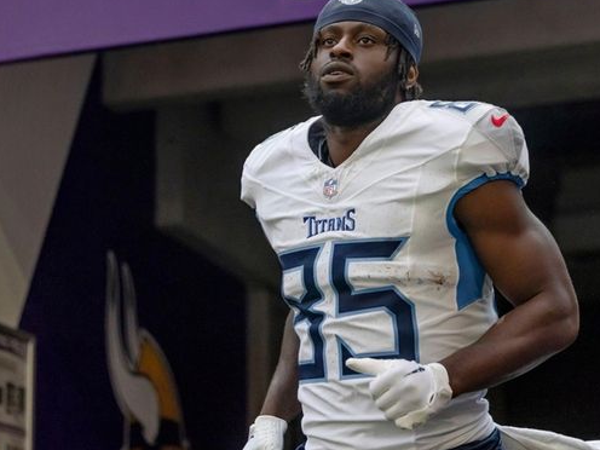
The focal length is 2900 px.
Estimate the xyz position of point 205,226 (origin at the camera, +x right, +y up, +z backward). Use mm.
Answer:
(-505, -10, -15436)

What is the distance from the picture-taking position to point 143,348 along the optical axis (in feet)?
46.2

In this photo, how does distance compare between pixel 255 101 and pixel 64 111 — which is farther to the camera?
pixel 255 101

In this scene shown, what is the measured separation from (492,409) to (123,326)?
386 inches

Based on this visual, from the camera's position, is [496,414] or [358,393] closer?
[358,393]

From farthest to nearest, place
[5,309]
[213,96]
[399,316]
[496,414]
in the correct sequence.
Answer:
[496,414], [213,96], [5,309], [399,316]

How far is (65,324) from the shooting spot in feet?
40.9

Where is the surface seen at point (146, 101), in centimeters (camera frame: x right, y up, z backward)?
(-72, 58, -1363)

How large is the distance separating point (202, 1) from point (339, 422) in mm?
4741

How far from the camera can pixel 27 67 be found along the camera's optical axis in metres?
11.9

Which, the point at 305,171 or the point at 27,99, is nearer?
the point at 305,171

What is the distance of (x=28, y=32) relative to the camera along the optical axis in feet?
32.4

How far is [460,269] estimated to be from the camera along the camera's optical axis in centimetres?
504

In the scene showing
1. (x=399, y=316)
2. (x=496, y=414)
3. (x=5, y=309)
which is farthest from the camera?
(x=496, y=414)

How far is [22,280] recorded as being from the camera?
11.6 metres

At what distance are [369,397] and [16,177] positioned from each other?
672 centimetres

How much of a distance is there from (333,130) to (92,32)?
4.49 meters

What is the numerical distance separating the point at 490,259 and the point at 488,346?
0.85 feet

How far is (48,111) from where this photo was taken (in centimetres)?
1226

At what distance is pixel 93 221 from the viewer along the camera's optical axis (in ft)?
43.4

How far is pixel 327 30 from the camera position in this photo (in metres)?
5.34

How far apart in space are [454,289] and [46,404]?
283 inches

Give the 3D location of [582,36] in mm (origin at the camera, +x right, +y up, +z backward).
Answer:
(1155, 770, -11846)
